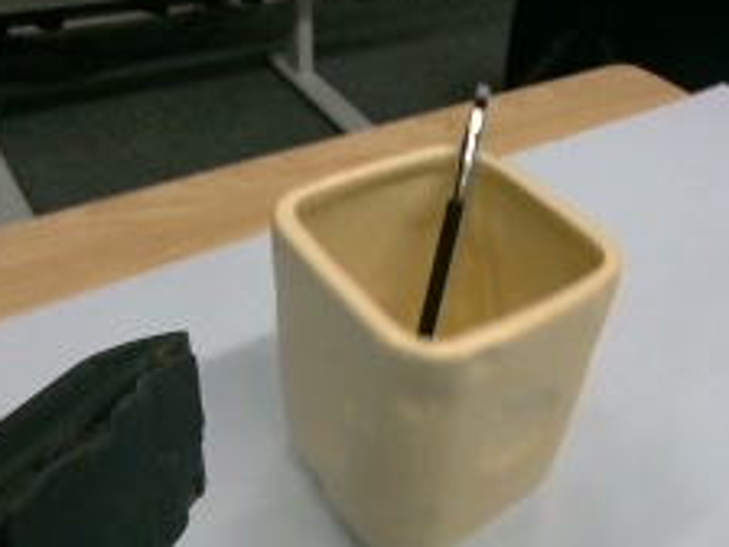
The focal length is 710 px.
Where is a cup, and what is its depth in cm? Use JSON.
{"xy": [450, 392], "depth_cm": 17.8}
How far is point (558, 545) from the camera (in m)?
0.262
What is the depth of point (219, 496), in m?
0.258
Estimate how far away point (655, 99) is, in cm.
58.9
